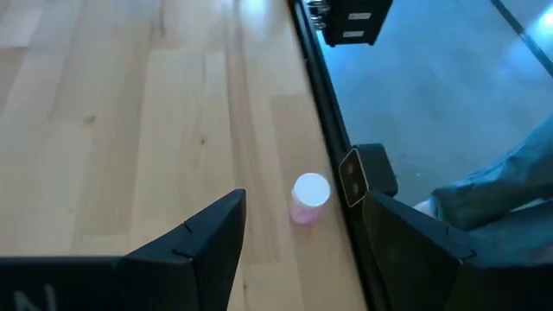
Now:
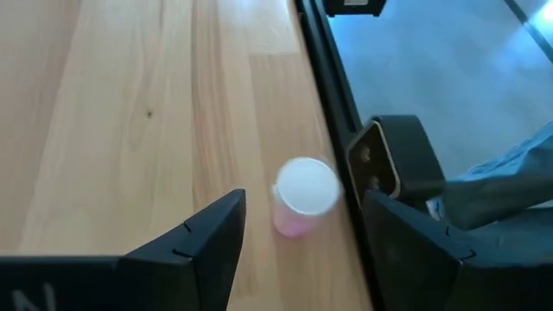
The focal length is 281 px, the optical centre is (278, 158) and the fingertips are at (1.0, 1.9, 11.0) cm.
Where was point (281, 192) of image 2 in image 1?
[297, 194]
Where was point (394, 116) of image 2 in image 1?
[367, 144]
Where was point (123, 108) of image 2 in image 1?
[184, 137]
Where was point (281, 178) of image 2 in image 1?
[295, 186]
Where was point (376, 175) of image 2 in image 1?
[356, 182]
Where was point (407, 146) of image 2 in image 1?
[374, 164]
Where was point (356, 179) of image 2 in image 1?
[345, 184]
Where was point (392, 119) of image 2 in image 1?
[365, 147]
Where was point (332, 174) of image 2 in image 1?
[327, 183]
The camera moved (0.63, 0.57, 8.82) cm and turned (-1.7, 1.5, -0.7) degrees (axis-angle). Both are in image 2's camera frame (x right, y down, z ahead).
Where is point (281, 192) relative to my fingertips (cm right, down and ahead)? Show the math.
In image 1: (297, 194)
Lens distortion: small
Without the rotation = (297, 194) rotated by (1.7, -1.5, 0.7) degrees = (289, 186)
Shift in x = 289 − 281 = 8 px, too small to triangulate
Estimated depth ≈ 12.2 cm
Right of the camera = (x − centre x) × depth ÷ focal length = (281 − 278) × 12.2 ÷ 281 = 0.1 cm
Down from the camera = (y − centre y) × depth ÷ focal length = (192 − 158) × 12.2 ÷ 281 = 1.5 cm
From the fingertips = (right, down, depth) − fingertips = (0.1, 1.5, 12.2) − (1.0, 1.9, 11.0) = (-0.9, -0.4, 1.2) cm
Between the fingers? maybe
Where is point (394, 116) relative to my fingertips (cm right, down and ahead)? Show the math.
In image 1: (367, 144)
Lens distortion: small
Without the rotation = (367, 144) rotated by (1.7, -1.5, 0.7) degrees = (359, 137)
Shift in x = 359 − 394 = -35 px
Pixels from centre = 359 − 278 = 81 px
Depth = (focal length × move right − pixels from centre × move ahead) ÷ shift = (281 × 0.63 − 81 × 8.82) ÷ (-35) = (177.03 − 714.42) ÷ (-35) = -537.39 ÷ (-35) = 15.4 cm
Right of the camera = (x − centre x) × depth ÷ focal length = (394 − 278) × 15.4 ÷ 281 = 6.4 cm
Down from the camera = (y − centre y) × depth ÷ focal length = (116 − 158) × 15.4 ÷ 281 = -2.3 cm
From the fingertips = (right, down, depth) − fingertips = (6.4, -2.3, 15.4) − (1.0, 1.9, 11.0) = (5.4, -4.2, 4.4) cm
Between the fingers? no
